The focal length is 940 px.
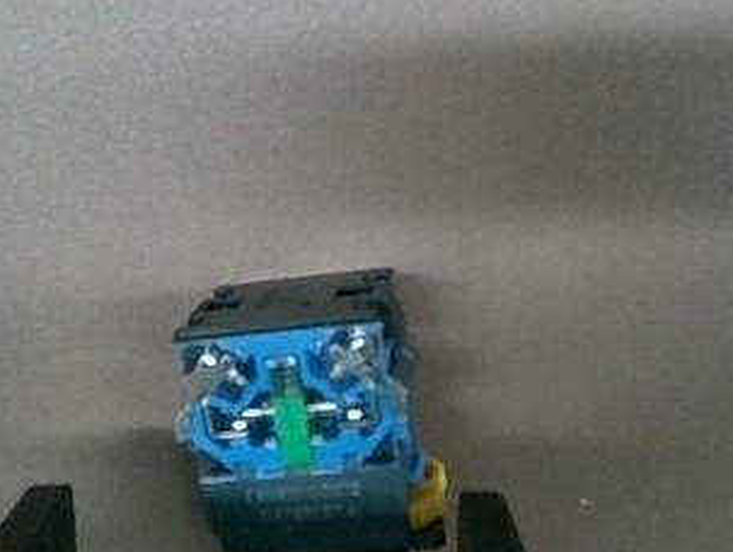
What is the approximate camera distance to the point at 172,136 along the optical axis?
0.16 m

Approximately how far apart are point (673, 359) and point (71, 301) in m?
0.11

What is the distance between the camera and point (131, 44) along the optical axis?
15.4 centimetres

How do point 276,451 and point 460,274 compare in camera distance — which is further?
point 460,274

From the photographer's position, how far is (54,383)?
0.576 feet

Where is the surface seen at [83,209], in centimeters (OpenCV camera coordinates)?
(-5.0, -1.2, 16.4)

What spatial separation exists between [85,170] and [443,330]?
0.225ft

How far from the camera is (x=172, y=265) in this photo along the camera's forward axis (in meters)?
0.17

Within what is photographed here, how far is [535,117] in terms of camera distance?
0.501ft

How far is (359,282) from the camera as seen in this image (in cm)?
15.6

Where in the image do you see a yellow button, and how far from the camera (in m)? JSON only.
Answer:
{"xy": [306, 492], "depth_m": 0.144}

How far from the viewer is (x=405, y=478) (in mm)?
143

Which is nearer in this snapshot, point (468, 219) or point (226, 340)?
point (226, 340)

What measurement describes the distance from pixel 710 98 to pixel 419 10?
0.05 m

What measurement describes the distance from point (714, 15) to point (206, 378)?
0.316 ft

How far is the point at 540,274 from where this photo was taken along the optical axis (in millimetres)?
161

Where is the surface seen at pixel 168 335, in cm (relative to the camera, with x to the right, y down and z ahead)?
(-3.6, 1.0, 17.0)
